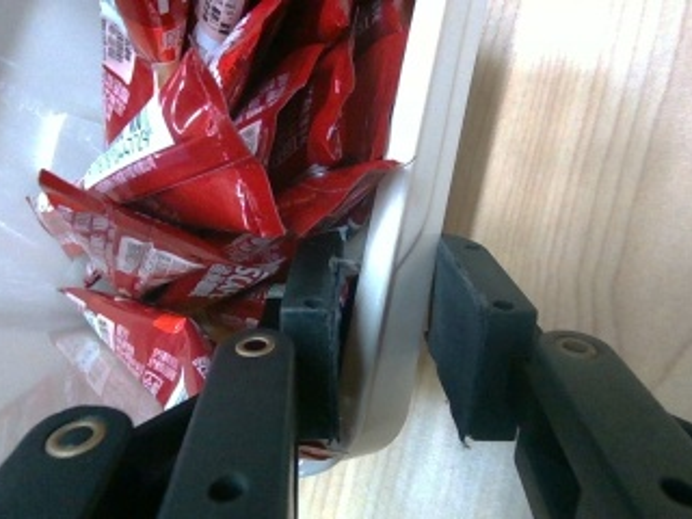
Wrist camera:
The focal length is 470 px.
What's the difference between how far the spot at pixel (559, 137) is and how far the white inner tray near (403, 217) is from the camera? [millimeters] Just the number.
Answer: 33
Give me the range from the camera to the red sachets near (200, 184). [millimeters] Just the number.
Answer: 90
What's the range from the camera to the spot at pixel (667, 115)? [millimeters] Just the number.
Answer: 107
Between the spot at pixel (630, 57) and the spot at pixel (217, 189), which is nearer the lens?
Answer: spot at pixel (217, 189)
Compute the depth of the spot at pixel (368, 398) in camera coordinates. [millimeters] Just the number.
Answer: 93
